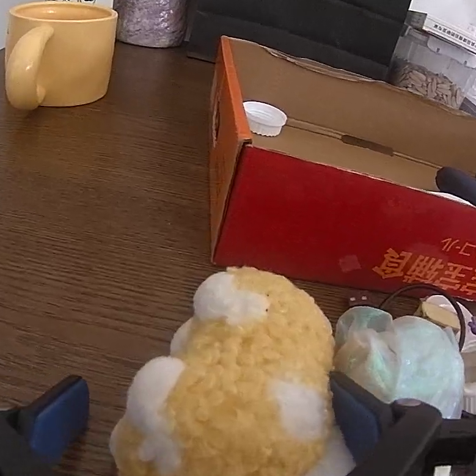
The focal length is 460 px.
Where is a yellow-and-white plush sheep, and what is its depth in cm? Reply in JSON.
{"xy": [239, 400], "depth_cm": 11.0}
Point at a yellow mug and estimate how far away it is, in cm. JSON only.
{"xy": [62, 54], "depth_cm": 31.5}
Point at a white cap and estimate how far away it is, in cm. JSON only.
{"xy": [265, 119], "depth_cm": 36.7}
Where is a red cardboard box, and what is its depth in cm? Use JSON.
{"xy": [391, 234], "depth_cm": 21.6}
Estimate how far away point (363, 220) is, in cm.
21.1
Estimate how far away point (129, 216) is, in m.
0.255
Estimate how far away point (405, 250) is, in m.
0.223
